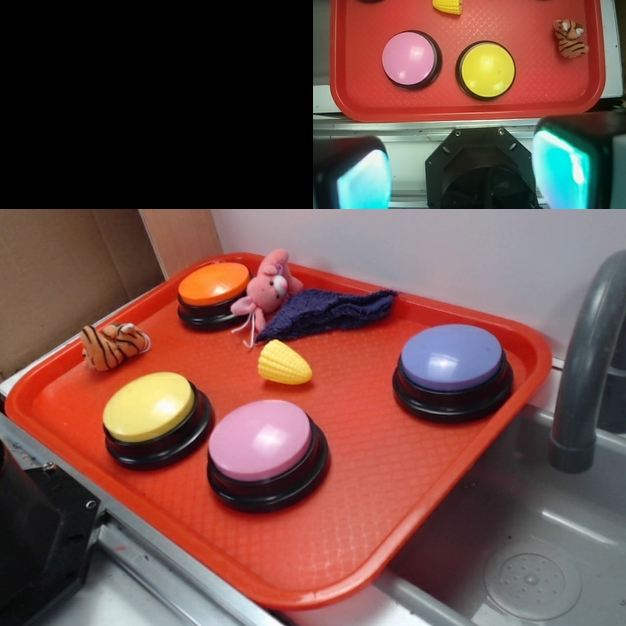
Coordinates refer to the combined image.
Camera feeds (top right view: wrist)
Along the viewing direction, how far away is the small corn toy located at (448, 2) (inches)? I'd say 10.3 in.
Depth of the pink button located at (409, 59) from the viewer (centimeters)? 25.2 cm or so.
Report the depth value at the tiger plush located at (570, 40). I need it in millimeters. The tiger plush located at (570, 40) sits about 257 mm away.
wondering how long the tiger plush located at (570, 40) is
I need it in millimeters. close to 52 mm
